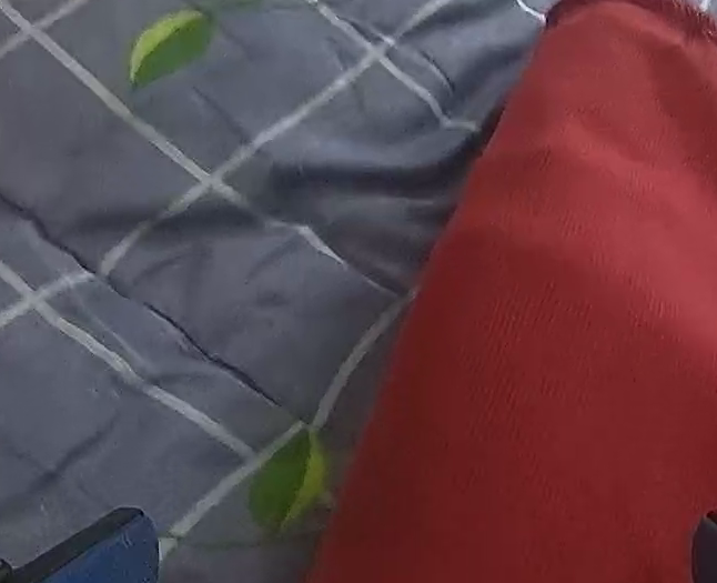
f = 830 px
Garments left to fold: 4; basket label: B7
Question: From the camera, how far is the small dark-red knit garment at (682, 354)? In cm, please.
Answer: The camera is 17.7 cm from the small dark-red knit garment at (682, 354).

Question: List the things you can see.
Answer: A grey patterned sheet, a piece of red fabric, and parts of the gripper at the bottom edges.

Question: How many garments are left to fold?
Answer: There are 4 garments left to fold.

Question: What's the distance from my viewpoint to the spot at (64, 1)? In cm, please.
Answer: Close to 22.0 cm.

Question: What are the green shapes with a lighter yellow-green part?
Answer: They are leaves printed on the fabric.

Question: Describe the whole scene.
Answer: A piece of red cloth lies along the right side, on top of a wrinkled grey fabric. The grey fabric is printed with pale crossing lines and green leaves. Parts of a gripper show at the bottom corners.

